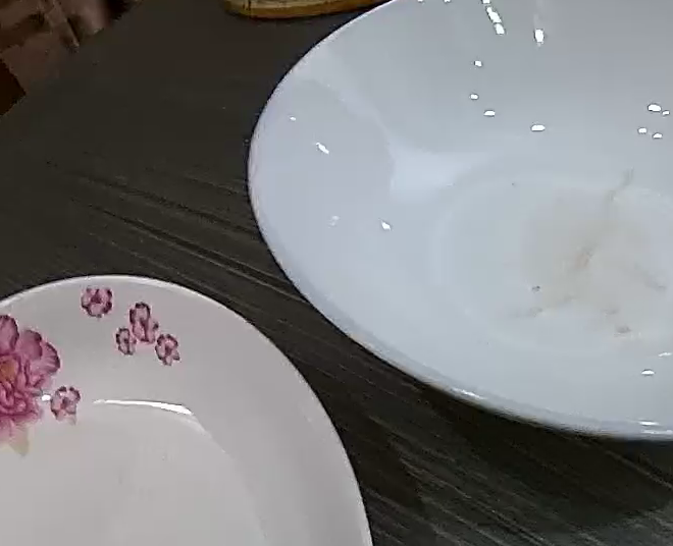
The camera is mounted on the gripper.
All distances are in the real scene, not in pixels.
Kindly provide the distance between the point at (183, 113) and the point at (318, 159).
The distance is about 5.8 inches.

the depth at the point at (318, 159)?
I'd say 5.5 inches.

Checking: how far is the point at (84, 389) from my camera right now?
Looks like 6.5 inches.

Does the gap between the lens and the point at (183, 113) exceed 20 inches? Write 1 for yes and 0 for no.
0

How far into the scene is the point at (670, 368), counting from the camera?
Around 4.8 inches.

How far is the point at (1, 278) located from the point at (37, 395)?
roughly 3.3 inches

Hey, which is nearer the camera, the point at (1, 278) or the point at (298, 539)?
It looks like the point at (298, 539) is nearer.

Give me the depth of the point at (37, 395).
6.6 inches or so.

